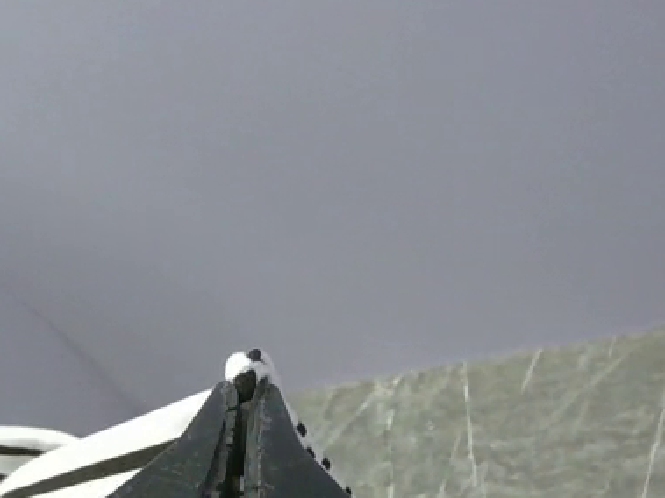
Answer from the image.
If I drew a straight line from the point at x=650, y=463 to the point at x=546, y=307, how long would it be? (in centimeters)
19.5 centimetres
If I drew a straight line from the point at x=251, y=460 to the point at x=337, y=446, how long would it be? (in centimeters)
79.1 centimetres
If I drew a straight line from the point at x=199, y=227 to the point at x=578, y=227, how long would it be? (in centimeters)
41.1 centimetres
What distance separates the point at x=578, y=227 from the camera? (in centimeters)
69.7 centimetres
